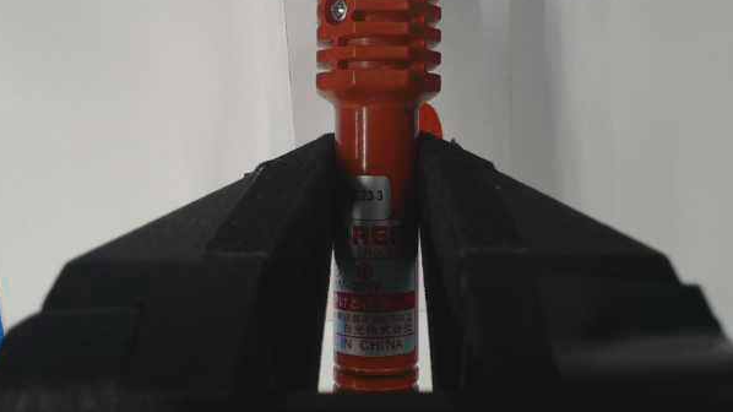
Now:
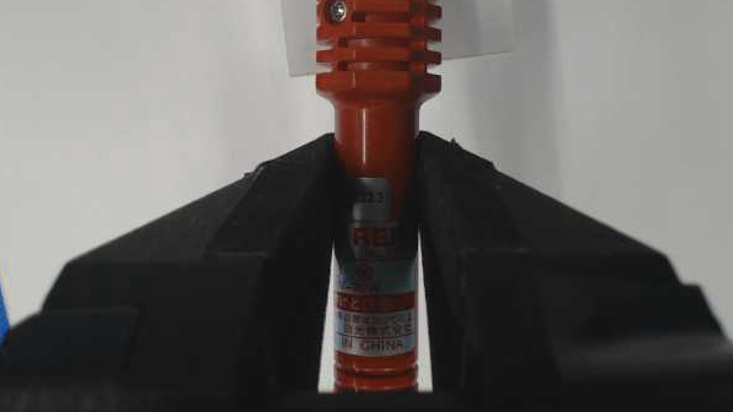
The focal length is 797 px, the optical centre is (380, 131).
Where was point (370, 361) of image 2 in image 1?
moved
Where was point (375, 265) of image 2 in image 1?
moved
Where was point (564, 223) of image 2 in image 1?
on the gripper
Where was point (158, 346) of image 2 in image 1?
on the gripper
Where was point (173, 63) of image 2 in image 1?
hidden
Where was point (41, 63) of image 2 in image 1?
hidden
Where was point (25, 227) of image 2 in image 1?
out of view
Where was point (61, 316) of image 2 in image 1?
on the gripper
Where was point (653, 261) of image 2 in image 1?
on the gripper
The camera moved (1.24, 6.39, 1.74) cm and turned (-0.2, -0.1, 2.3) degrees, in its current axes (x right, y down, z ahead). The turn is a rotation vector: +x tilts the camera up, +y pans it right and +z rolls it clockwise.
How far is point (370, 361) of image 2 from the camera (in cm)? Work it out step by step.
In image 1: it moved, so can't triangulate
Estimated depth ~ 14.7 cm
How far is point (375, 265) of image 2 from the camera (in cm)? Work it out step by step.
In image 1: it moved, so can't triangulate
Estimated depth ~ 14.7 cm
